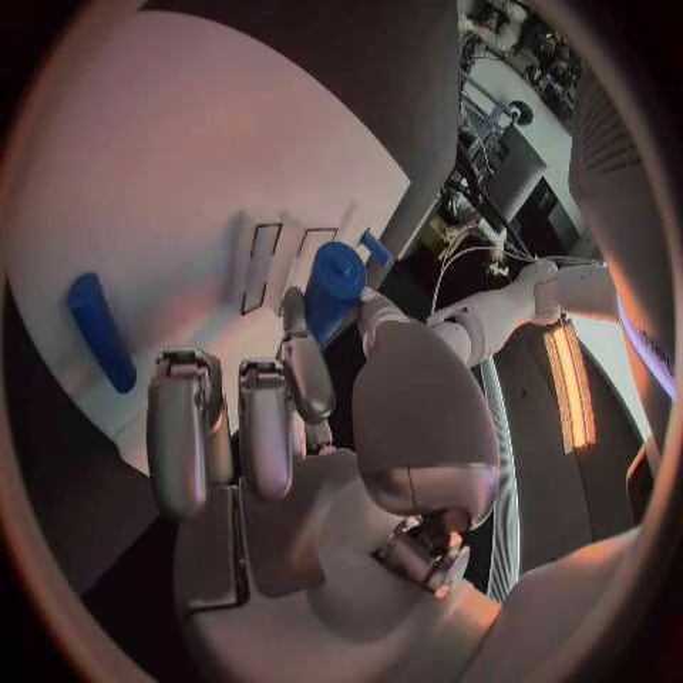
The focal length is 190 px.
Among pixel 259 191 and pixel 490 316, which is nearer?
pixel 259 191

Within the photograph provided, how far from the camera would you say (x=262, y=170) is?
0.259ft

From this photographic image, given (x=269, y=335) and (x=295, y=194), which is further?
(x=269, y=335)

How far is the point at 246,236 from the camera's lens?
0.091 m

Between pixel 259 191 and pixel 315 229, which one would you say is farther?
pixel 315 229

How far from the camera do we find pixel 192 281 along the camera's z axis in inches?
3.32

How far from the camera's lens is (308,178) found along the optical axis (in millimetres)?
107

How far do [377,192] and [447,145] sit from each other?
27.1 centimetres

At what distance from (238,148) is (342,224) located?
0.415 feet

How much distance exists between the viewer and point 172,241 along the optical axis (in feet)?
0.205

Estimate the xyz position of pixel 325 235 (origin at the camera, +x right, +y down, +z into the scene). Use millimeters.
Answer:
(-8, -62, 133)

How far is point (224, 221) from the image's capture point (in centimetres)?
8.0

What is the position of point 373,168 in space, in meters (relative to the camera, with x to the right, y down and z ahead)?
(0.036, -0.132, 0.154)

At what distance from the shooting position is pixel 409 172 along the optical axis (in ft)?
0.744

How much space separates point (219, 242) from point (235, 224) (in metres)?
0.011

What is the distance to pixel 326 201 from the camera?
0.447ft
